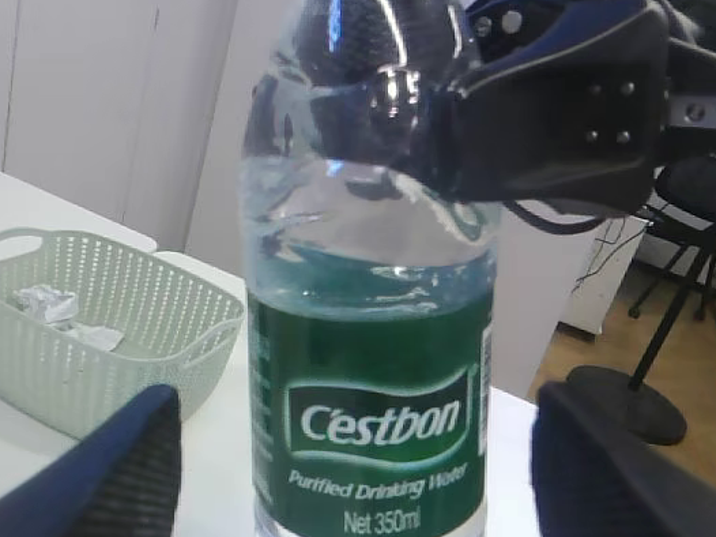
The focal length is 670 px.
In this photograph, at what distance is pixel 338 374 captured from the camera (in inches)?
7.13

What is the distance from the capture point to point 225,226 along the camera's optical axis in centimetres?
215.6

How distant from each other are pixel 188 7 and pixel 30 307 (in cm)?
142.3

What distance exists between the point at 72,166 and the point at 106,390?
4.245 feet

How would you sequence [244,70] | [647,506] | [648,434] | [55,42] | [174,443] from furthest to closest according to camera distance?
[648,434], [244,70], [55,42], [174,443], [647,506]

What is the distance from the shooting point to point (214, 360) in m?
0.541

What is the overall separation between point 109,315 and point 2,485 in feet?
0.703

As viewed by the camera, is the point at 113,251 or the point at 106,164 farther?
the point at 106,164

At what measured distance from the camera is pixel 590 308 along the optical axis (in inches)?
112.13

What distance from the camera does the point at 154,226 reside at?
6.779 feet

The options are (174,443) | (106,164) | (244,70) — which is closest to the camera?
(174,443)

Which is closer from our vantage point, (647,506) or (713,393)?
(647,506)

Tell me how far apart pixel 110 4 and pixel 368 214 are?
1565 millimetres

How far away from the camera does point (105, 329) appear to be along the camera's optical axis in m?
0.637

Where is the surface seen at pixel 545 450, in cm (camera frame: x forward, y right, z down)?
(11.4, 3.1, 3.0)

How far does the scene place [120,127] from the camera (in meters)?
1.722

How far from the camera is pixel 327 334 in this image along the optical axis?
179 mm

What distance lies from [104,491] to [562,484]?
6.8 centimetres

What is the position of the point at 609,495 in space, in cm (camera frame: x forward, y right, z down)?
(9.2, 3.4, 3.0)

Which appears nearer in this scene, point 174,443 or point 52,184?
point 174,443

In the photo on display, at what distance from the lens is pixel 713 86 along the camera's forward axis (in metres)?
0.225

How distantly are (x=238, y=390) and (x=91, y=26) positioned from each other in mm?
1182

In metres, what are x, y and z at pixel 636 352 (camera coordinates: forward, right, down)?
(2.856, 1.165, 0.350)
